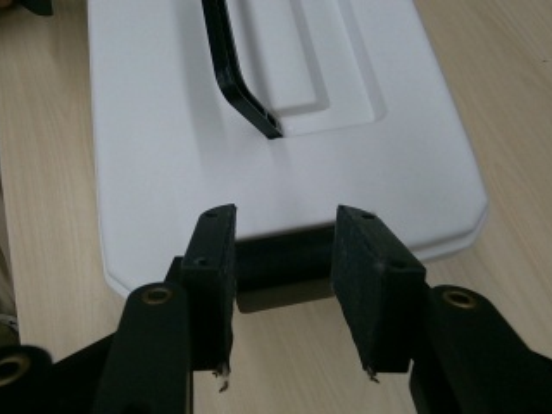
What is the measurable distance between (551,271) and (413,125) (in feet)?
0.712

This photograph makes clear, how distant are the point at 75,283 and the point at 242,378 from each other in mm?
155

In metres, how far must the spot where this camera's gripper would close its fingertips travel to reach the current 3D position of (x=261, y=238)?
0.049

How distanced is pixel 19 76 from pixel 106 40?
237mm

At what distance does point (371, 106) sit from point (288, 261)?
3.51 inches

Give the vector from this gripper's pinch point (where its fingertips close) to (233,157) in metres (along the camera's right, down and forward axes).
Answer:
(-0.020, -0.029, 0.058)

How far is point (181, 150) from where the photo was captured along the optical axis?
17.2cm

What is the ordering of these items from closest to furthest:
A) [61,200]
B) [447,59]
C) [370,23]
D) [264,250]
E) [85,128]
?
[264,250] < [370,23] < [61,200] < [85,128] < [447,59]

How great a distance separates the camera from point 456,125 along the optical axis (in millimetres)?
181

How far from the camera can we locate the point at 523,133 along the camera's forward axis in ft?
1.131

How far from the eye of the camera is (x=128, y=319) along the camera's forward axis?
60 millimetres

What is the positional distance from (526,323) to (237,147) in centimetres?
26.7

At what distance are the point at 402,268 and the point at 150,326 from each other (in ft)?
0.156

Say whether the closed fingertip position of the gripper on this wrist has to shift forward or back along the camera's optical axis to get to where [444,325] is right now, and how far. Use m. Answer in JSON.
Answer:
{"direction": "back", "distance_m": 0.049}

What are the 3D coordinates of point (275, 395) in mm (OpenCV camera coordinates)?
(-1, 139, 275)

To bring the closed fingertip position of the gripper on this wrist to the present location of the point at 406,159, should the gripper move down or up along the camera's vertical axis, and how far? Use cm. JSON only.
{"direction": "up", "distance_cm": 2.8}

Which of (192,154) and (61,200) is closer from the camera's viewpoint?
(192,154)

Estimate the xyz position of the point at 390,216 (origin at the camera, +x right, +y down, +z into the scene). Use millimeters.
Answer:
(50, 4, 167)

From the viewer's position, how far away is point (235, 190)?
0.546ft

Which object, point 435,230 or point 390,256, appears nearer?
point 390,256

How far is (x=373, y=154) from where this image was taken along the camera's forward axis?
175mm

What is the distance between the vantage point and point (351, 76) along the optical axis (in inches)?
7.63

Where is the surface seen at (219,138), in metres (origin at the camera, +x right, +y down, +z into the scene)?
(-0.026, -0.032, 0.174)

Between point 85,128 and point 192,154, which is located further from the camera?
point 85,128

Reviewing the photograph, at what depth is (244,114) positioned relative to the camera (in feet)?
0.516

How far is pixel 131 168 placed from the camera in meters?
0.171

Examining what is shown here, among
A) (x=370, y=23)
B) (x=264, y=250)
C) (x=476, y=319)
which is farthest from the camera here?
(x=370, y=23)
